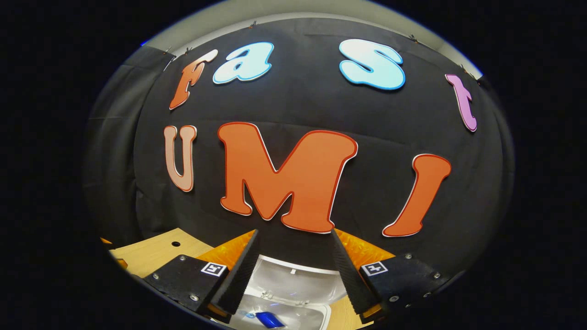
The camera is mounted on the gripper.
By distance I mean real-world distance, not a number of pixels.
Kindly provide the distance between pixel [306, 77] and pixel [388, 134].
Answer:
0.241 m
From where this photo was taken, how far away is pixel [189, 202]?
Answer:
0.486 m
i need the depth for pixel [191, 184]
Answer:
0.441 m
